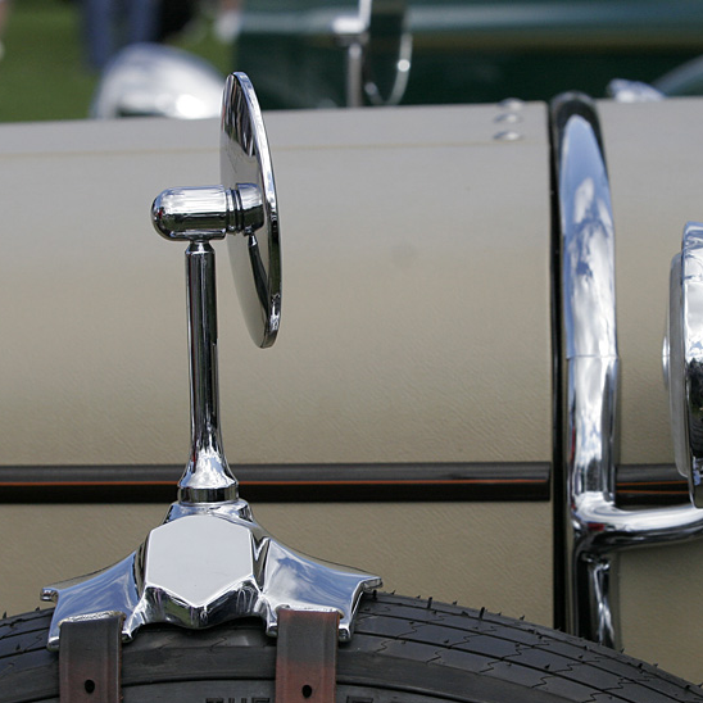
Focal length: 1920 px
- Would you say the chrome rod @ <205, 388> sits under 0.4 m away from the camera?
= No
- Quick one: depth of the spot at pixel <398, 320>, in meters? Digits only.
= 0.955
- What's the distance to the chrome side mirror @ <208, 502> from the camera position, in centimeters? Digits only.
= 84.3
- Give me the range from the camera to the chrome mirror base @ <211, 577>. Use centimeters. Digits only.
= 82.5
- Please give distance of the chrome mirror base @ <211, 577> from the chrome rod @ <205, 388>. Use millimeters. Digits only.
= 85
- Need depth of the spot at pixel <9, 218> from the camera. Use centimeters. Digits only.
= 102.2
